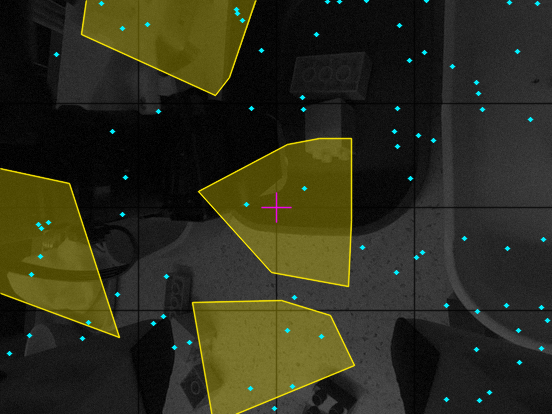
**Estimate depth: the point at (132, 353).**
roughly 7.0 centimeters

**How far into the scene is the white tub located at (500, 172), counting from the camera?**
roughly 22.3 centimeters

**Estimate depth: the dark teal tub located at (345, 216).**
roughly 28.3 centimeters

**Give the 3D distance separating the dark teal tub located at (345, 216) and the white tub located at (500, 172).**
roughly 11.4 centimeters

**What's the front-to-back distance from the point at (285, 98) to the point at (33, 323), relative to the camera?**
roughly 32.6 centimeters

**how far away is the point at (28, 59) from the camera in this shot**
roughly 10.7 centimeters

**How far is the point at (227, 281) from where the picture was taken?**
roughly 35.8 centimeters

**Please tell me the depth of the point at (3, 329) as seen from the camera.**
roughly 64.0 centimeters

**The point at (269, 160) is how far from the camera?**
roughly 20.3 centimeters

